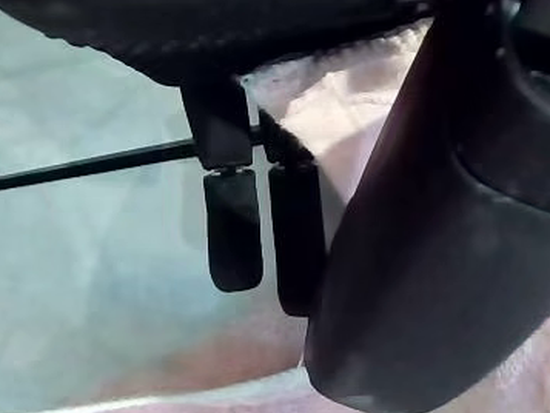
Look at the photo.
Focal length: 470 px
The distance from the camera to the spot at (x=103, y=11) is sixty-four millimetres.
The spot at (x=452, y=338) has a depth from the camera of sixty-six millimetres.
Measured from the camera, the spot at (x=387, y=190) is sixty-four millimetres away.
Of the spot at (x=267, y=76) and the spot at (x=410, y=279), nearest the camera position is the spot at (x=410, y=279).
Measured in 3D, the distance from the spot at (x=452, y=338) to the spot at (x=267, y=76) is fifty-five millimetres.
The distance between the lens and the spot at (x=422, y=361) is sixty-nine millimetres.
